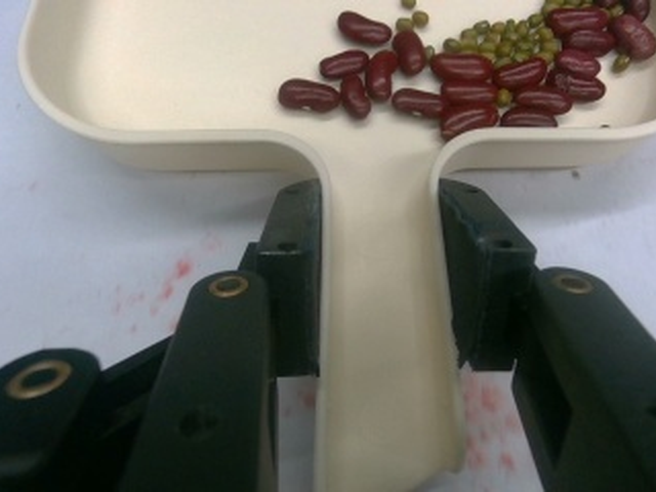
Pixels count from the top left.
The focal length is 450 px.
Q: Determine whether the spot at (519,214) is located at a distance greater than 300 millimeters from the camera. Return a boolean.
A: false
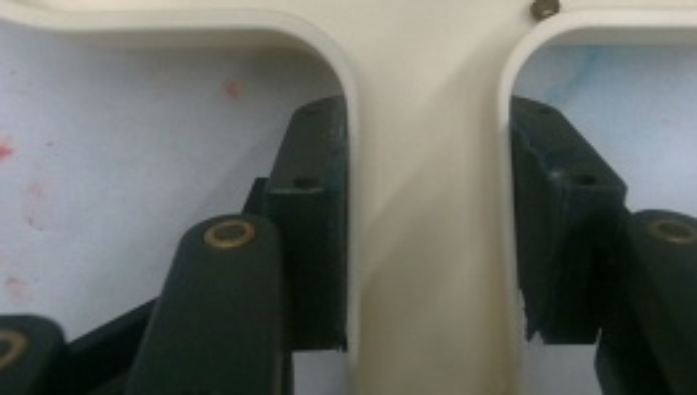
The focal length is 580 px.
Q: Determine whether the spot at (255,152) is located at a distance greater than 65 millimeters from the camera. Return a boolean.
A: true
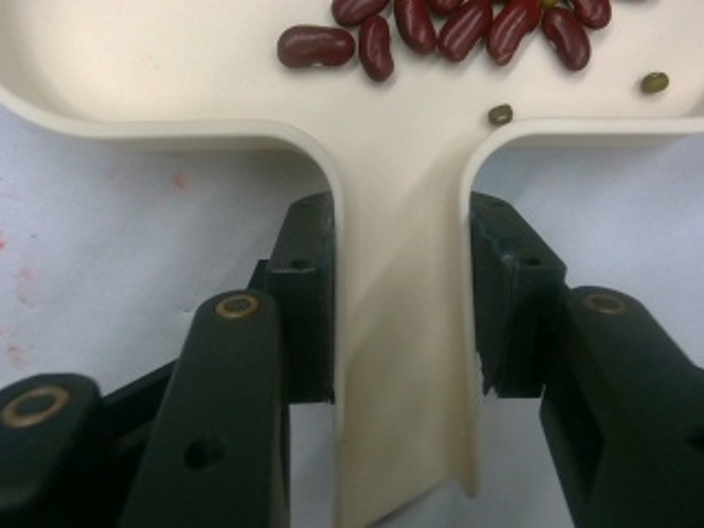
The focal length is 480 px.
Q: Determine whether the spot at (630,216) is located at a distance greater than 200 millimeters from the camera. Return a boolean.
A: false
